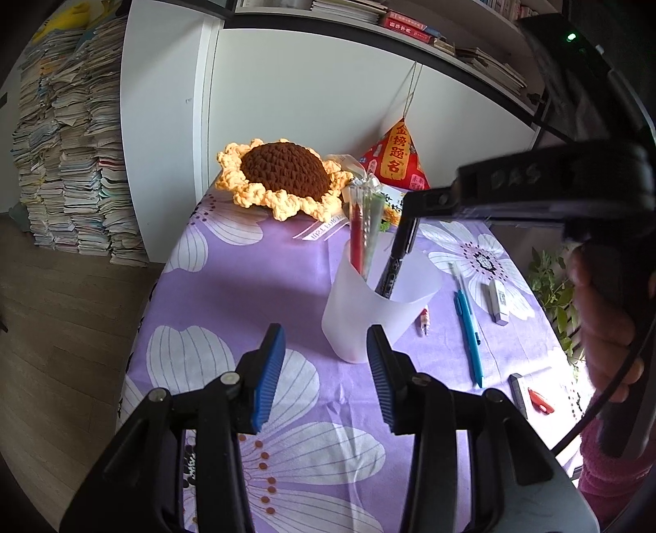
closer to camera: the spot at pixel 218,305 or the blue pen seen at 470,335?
the spot at pixel 218,305
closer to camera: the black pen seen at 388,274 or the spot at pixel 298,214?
the black pen seen at 388,274
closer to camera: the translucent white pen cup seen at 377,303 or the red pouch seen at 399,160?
the translucent white pen cup
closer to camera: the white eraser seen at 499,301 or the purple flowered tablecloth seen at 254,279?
the purple flowered tablecloth
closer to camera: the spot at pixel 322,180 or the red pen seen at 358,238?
the red pen seen at 358,238
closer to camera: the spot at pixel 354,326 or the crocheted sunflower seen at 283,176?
the spot at pixel 354,326
